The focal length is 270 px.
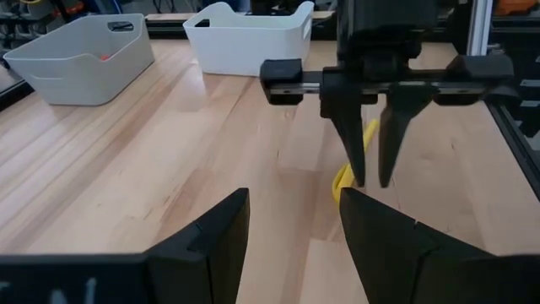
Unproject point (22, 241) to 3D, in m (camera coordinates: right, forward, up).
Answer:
(-0.239, 0.259, -0.082)

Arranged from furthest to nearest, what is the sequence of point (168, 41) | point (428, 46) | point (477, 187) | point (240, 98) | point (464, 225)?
point (168, 41) > point (428, 46) > point (240, 98) > point (477, 187) > point (464, 225)

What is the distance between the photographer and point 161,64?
21.00 inches

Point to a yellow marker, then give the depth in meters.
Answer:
[345, 179], 0.272 meters

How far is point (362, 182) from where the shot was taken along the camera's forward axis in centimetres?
22.5

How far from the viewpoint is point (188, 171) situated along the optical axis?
1.016 feet

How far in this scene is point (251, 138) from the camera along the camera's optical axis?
0.34m

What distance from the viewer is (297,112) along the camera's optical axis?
376 millimetres

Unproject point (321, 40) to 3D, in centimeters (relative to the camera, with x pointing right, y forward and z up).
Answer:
(9.9, 55.1, 23.0)

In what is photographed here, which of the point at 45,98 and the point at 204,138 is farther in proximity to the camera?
the point at 45,98

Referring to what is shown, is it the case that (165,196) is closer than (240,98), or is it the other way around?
(165,196)

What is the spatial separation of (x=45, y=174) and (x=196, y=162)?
18.5cm

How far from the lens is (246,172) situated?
0.30 metres

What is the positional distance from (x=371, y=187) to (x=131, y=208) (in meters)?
0.24

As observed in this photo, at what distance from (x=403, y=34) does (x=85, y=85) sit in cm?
43.5

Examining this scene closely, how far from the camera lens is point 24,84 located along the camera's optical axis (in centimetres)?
48.4

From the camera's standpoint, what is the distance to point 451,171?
280 millimetres

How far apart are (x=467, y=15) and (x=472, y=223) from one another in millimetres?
402
